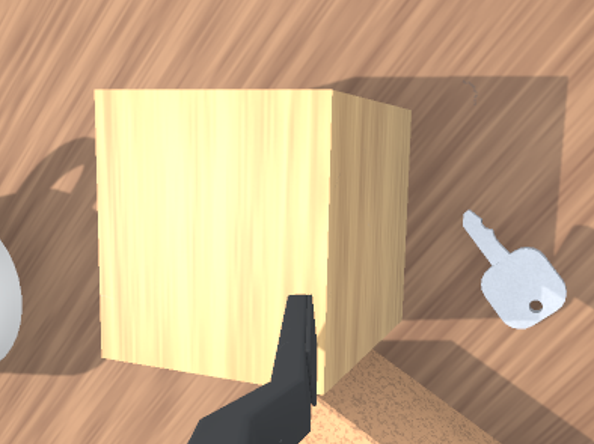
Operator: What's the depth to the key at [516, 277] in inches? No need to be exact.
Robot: 7 inches
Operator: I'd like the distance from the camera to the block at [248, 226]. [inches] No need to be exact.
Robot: 6 inches
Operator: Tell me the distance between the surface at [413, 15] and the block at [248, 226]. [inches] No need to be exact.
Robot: 4 inches
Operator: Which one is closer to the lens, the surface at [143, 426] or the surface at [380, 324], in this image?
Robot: the surface at [380, 324]
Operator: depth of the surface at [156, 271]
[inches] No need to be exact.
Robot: 6 inches
